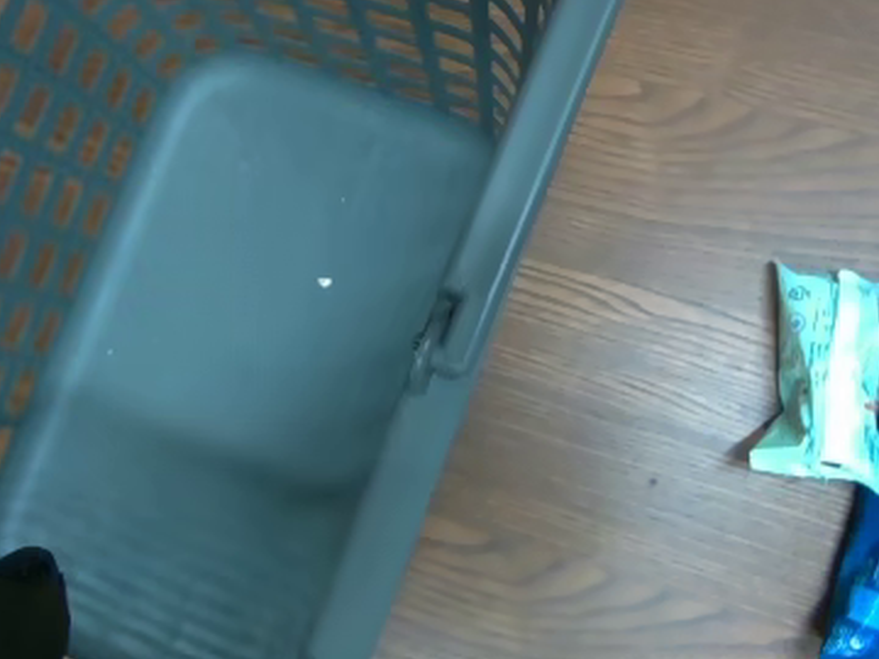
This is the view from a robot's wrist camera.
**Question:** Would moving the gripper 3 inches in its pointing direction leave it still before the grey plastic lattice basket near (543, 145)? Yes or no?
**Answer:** yes

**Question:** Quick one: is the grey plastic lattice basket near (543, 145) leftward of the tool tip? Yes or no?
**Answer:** no

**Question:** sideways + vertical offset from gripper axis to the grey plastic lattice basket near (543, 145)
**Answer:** 0.7 inches right and 0.9 inches up

